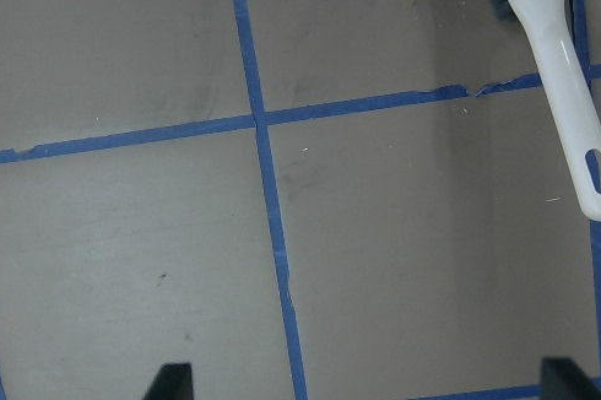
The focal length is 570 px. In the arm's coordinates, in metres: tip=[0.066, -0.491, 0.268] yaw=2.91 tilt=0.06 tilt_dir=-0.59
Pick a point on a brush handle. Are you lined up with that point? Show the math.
Brush handle: pixel (581, 135)
Where the gripper would land: (357, 217)
Error right in the image ≈ 0.132 m
Error up in the image ≈ 0.062 m
Image right, in the arm's axes = (cos(yaw), sin(yaw)) = (cos(2.91), sin(2.91)) = (-0.973, 0.230)
Image up, in the arm's axes = (-sin(yaw), cos(yaw)) = (-0.230, -0.973)
Move = error right × image right + error up × image up = 0.132 × (-0.973, 0.230) + 0.062 × (-0.230, -0.973) = (-0.143, -0.030) m
Target = tip + move = (0.066, -0.491) + (-0.143, -0.030) = (-0.077, -0.521) m
Length of the move = √((-0.143)² + (-0.030)²) = 0.146 m
Lined up (within 0.02 m)? 0.146 ≥ 0.02, so no
